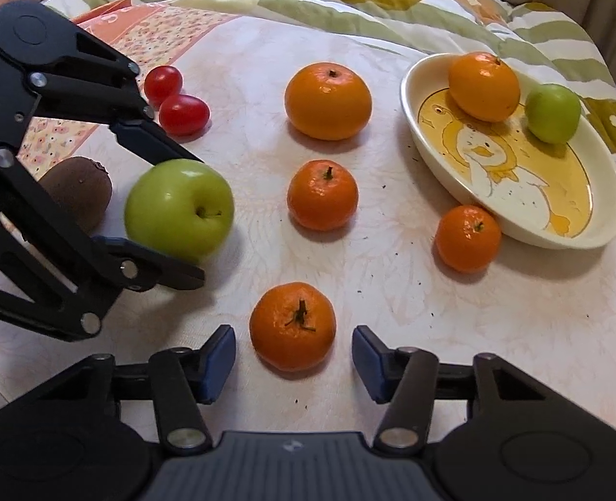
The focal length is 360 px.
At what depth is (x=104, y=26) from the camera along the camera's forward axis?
1.053 ft

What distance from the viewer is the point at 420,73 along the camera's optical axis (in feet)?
0.800

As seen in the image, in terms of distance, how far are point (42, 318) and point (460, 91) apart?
0.937 feet

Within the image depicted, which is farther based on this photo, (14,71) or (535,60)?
(535,60)

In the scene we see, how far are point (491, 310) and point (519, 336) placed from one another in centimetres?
2.3

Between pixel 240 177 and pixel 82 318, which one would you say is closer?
pixel 82 318

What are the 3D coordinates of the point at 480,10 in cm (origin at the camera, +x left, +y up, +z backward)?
(-50.8, 68.5, -78.8)

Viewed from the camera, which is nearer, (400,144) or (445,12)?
(400,144)

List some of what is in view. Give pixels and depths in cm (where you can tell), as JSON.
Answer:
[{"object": "large green apple", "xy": [179, 208], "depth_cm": 14.5}, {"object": "plate", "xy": [606, 220]}, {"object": "brown kiwi", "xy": [79, 191], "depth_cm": 17.3}]

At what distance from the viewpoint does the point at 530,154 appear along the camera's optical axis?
0.799ft

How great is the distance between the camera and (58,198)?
6.51 inches

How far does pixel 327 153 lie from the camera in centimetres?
23.2

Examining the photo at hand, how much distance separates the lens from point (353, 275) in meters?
0.190

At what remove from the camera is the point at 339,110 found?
0.212 metres

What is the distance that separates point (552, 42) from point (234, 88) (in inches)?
39.01

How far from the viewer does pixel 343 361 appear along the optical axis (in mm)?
167

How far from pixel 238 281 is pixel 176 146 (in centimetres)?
7.5

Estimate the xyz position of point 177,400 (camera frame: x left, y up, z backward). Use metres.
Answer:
(0.028, -0.032, -0.070)
